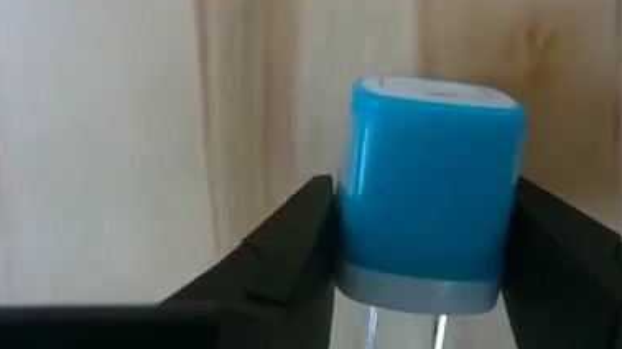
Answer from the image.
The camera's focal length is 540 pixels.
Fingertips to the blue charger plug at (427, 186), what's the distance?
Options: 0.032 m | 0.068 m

0.032 m

